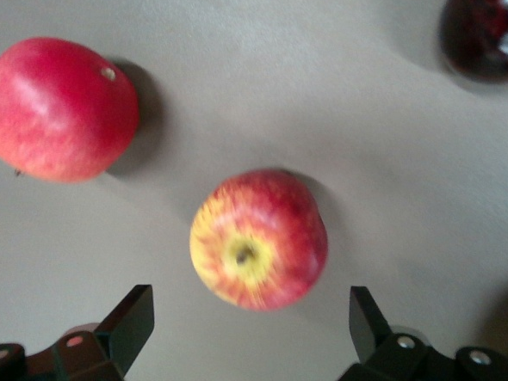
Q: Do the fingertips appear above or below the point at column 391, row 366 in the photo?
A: above
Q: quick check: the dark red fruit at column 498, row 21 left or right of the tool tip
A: right
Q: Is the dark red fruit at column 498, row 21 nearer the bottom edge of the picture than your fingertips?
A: no
